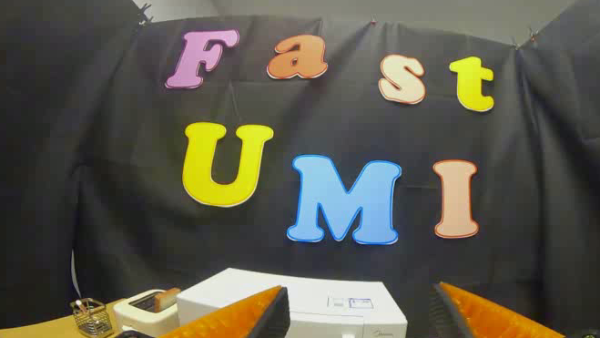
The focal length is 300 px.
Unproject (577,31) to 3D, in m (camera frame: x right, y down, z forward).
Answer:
(0.923, -0.580, 0.582)

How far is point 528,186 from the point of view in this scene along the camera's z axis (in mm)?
781

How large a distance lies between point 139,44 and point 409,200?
138.7cm

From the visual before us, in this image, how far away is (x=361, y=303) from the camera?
48.6 cm

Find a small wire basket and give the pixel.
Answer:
[91, 318]

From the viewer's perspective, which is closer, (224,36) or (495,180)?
(495,180)

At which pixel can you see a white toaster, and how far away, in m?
[149,311], 0.517 m

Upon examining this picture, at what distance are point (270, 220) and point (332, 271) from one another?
264 mm

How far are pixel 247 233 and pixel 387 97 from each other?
0.710 meters

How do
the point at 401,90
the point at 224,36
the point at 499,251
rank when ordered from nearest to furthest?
the point at 499,251 → the point at 401,90 → the point at 224,36

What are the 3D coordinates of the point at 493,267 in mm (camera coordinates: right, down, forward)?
(609, 376, 771)

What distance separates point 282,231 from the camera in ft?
2.968

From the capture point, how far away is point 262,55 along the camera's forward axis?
1.109m

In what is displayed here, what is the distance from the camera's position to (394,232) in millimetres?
869

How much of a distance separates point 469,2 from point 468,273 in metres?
2.474

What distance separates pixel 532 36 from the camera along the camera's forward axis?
2.839ft

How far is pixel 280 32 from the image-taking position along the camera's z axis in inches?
45.03

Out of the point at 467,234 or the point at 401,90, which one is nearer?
the point at 467,234

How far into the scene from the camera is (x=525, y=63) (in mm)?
897
